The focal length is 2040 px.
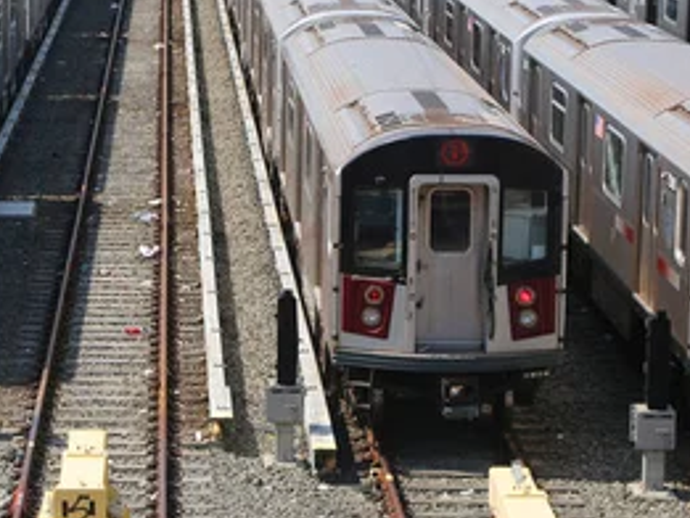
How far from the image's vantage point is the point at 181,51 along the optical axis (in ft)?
118

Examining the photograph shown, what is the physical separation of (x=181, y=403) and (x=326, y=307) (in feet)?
5.29

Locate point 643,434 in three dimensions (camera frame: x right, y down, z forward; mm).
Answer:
(1990, 1174, 13856)

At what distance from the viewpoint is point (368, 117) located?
15301 mm

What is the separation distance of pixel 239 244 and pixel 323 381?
17.7ft

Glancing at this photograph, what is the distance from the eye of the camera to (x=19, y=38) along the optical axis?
31.3 metres

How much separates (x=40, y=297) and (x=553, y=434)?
5819 mm

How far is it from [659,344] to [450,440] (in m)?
2.14

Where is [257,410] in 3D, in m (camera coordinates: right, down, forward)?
(-0.68, 1.18, 15.85)

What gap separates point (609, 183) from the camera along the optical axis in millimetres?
17283

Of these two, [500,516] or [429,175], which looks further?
[429,175]

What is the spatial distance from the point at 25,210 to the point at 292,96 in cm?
443

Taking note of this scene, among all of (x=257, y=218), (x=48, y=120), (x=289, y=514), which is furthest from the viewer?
(x=48, y=120)

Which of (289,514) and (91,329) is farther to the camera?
(91,329)

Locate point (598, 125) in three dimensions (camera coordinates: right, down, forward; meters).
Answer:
(2.16, -1.14, 17.58)

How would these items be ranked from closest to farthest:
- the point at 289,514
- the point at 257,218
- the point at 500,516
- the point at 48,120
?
the point at 500,516 < the point at 289,514 < the point at 257,218 < the point at 48,120

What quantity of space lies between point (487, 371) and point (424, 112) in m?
2.00

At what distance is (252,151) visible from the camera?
1005 inches

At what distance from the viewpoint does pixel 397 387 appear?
14.8m

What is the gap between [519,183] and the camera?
14550 mm

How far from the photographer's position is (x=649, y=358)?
13.9 m

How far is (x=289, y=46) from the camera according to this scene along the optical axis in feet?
66.9

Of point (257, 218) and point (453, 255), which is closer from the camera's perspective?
point (453, 255)
